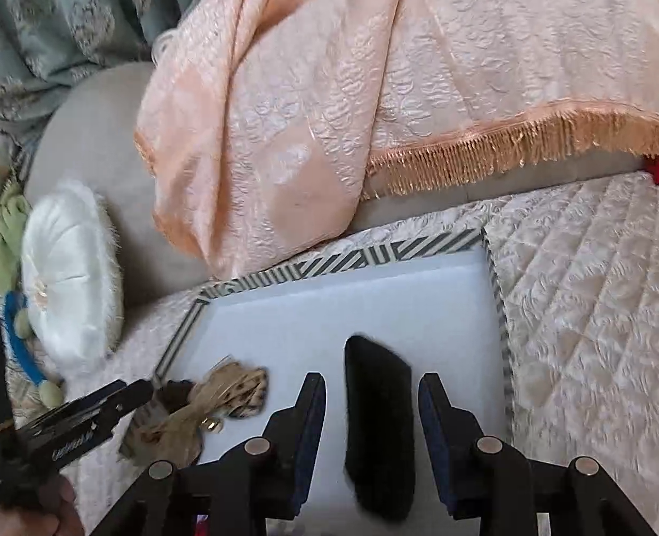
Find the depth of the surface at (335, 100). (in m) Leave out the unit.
0.302
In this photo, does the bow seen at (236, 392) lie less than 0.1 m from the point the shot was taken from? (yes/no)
No
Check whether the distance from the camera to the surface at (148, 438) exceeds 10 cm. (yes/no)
Yes
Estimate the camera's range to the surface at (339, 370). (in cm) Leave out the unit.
24.5
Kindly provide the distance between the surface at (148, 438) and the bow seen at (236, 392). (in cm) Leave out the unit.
9.4
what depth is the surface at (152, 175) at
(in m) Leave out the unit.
0.469
